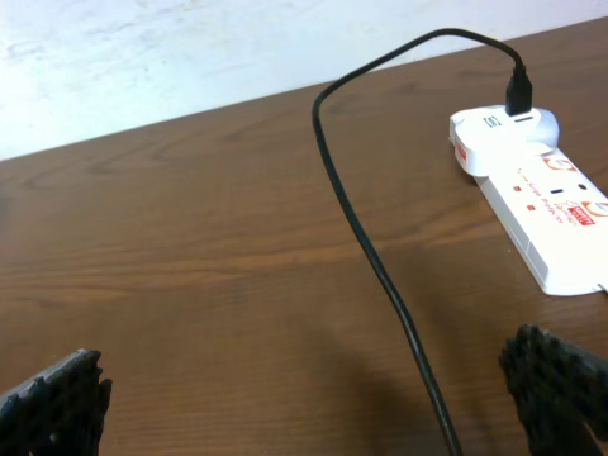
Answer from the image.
(1) Which one is farther, camera-wise: the point at x=350, y=76 or the point at x=171, y=322?
Solution: The point at x=350, y=76.
(2) does the point at x=165, y=170 sit further than 80 centimetres away from the lens
Solution: No.
(3) What's the depth of the point at x=122, y=281 in this frame? (Unit: centimetres)
Solution: Approx. 36.4 centimetres.
(4) If you stretched a string from the point at x=88, y=423 straight to the point at x=171, y=322, how long would it be? (Unit: centimetres)
Solution: Approx. 23.3 centimetres.
(5) Distance of the point at x=593, y=86 from the lens? (Unit: centimetres)
Solution: Approx. 42.6 centimetres.
(6) Depth of the point at x=374, y=37 from the viewer? (Unit: centimetres)
Solution: Approx. 55.2 centimetres.
(7) Measure how far the point at x=165, y=170 and the point at x=122, y=281 are from each other. (Unit: centimetres)
Solution: Approx. 18.1 centimetres.
